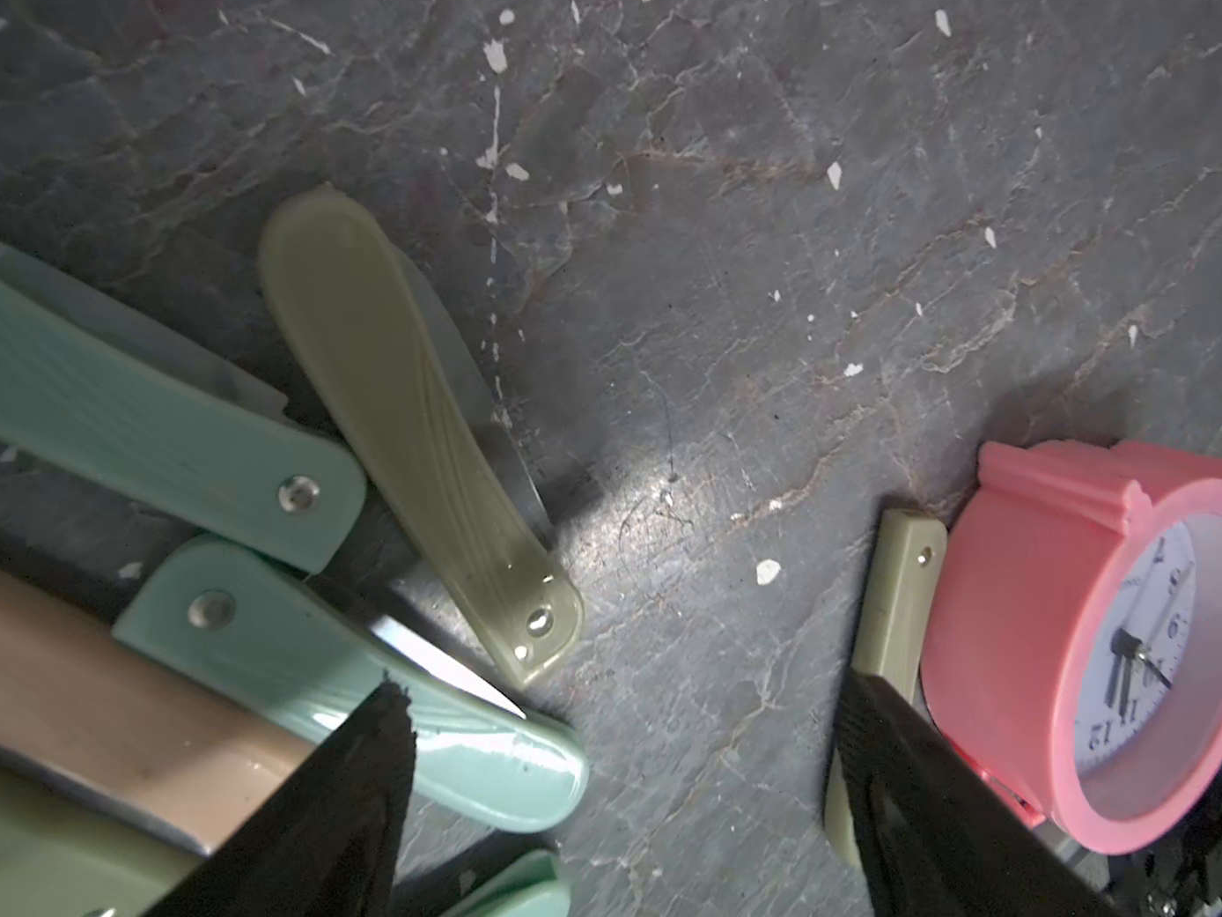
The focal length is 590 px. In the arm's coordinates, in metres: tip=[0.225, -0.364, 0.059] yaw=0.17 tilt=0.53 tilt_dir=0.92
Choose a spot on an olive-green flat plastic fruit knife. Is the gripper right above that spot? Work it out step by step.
Olive-green flat plastic fruit knife: at (416, 430)
Going straight down, the gripper lands at: (565, 619)
Offset right in the picture ≈ -0.028 m
Offset up in the picture ≈ 0.041 m
Picture right, in the arm's axes = (cos(yaw), sin(yaw)) = (cos(0.17), sin(0.17)) = (0.986, 0.169)
Picture up, in the arm's axes = (-sin(yaw), cos(yaw)) = (-0.169, 0.986)
Move = offset right × picture right + offset up × picture up = -0.028 × (0.986, 0.169) + 0.041 × (-0.169, 0.986) = (-0.035, 0.036) m
New position = tip + move = (0.225, -0.364) + (-0.035, 0.036) = (0.190, -0.328) m
Length of the move = √((-0.035)² + 0.036²) = 0.050 m
Lined up (within 0.02 m)? 0.050 ≥ 0.02, so no
